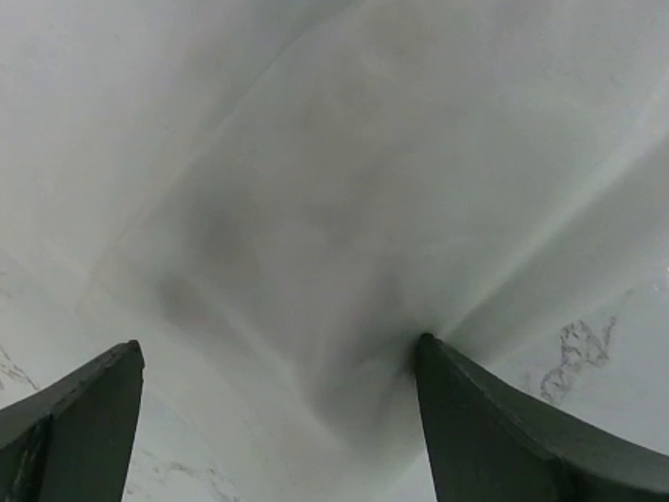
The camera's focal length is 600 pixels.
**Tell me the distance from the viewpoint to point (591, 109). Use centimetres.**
approx. 12.0 centimeters

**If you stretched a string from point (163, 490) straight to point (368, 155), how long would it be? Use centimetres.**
approx. 15.4 centimeters

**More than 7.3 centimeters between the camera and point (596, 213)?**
yes

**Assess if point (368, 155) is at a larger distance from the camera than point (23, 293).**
no

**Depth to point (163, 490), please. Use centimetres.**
approx. 21.7 centimeters

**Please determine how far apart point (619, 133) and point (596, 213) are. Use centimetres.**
approx. 1.6 centimeters

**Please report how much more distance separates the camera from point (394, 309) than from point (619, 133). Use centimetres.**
approx. 3.2 centimeters

